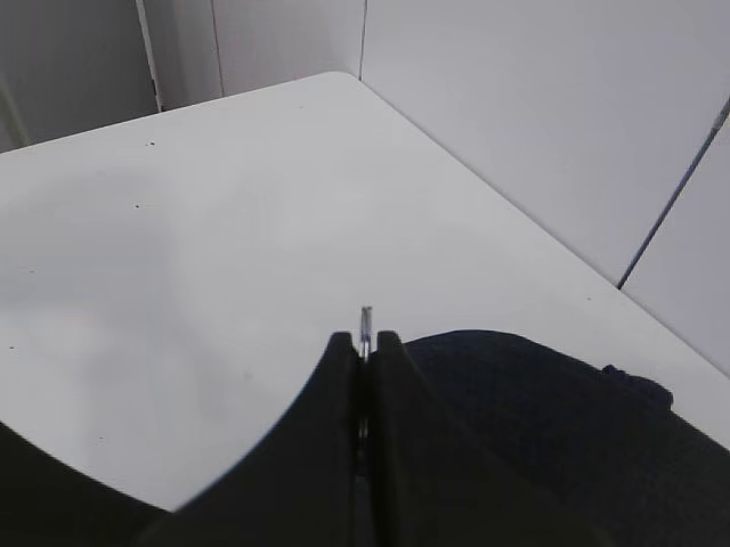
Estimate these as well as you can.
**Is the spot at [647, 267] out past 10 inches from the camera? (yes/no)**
yes

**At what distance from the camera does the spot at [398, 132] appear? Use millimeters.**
around 684 millimeters

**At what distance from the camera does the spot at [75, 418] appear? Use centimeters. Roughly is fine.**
around 39 centimeters

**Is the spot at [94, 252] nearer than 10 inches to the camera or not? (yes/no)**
no

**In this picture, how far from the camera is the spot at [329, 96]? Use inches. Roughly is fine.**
around 29 inches

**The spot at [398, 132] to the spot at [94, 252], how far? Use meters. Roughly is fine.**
around 0.37 meters

